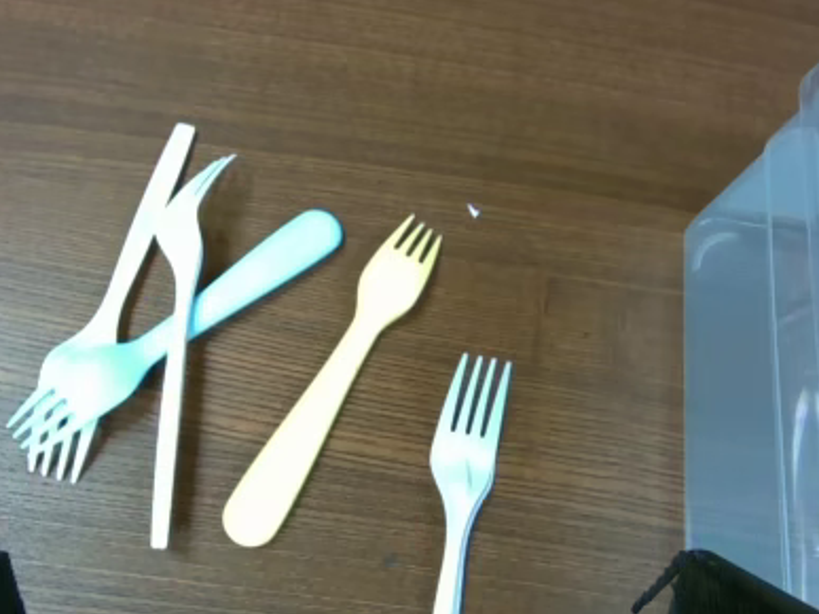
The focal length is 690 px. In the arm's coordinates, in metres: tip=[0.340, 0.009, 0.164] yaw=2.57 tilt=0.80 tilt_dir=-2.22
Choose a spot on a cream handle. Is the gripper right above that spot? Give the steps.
Cream handle: pixel (259, 504)
Going straight down, the gripper lands at: (307, 586)
Error right in the picture: about -0.020 m
Error up in the picture: about 0.030 m
Picture right, in the arm's axes = (cos(yaw), sin(yaw)) = (cos(2.57), sin(2.57)) = (-0.841, 0.541)
Picture up, in the arm's axes = (-sin(yaw), cos(yaw)) = (-0.541, -0.841)
Move = error right * picture right + error up * picture up = -0.020 * (-0.841, 0.541) + 0.030 * (-0.541, -0.841) = (0.001, -0.036) m
Target = tip + move = (0.340, 0.009) + (0.001, -0.036) = (0.341, -0.027) m
Length of the move = sqrt(0.001^2 + (-0.036)^2) = 0.036 m
Lined up (within 0.02 m)? 0.036 >= 0.02, so no
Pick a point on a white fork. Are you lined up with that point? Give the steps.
White fork: pixel (466, 437)
Going straight down, the gripper lands at: (307, 586)
Error right in the picture: about 0.063 m
Error up in the picture: about 0.059 m
Picture right, in the arm's axes = (cos(yaw), sin(yaw)) = (cos(2.57), sin(2.57)) = (-0.841, 0.541)
Picture up, in the arm's axes = (-sin(yaw), cos(yaw)) = (-0.541, -0.841)
Move = error right * picture right + error up * picture up = 0.063 * (-0.841, 0.541) + 0.059 * (-0.541, -0.841) = (-0.085, -0.016) m
Target = tip + move = (0.340, 0.009) + (-0.085, -0.016) = (0.255, -0.007) m
Length of the move = sqrt((-0.085)^2 + (-0.016)^2) = 0.086 m
Lined up (within 0.02 m)? 0.086 >= 0.02, so no
